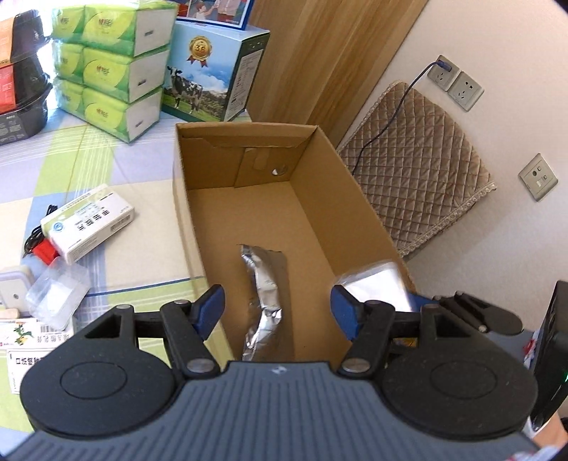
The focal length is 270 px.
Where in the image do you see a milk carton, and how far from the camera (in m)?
(213, 82), 0.401 m

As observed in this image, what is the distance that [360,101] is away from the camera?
799 millimetres

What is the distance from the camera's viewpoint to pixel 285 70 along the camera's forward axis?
1.956 feet

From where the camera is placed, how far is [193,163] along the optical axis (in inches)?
13.68

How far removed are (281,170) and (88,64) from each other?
394 millimetres

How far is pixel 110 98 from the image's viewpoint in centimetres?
33.5

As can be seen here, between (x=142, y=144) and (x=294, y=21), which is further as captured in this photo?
(x=294, y=21)

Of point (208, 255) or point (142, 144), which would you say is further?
point (142, 144)

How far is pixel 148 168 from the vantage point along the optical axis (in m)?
0.393

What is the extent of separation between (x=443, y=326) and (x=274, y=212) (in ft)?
1.178

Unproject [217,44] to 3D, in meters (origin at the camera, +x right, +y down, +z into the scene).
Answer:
(-0.100, -0.293, 0.346)

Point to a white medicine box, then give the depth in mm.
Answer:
(89, 223), 268 mm

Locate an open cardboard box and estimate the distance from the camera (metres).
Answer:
(355, 213), 0.339 metres

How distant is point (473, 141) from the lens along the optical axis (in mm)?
522

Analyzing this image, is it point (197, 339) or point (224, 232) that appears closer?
point (197, 339)

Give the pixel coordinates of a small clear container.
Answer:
[57, 294]

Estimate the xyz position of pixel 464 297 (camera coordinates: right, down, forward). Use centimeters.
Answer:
(17.4, 6.7, 19.7)

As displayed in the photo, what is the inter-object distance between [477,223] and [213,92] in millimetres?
694

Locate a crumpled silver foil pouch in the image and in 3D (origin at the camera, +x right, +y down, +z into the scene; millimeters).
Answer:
(265, 301), at (-15, 82, 275)

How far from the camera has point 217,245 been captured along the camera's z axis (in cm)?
36.1

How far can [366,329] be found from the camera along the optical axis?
0.077 metres

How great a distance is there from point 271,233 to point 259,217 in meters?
0.032
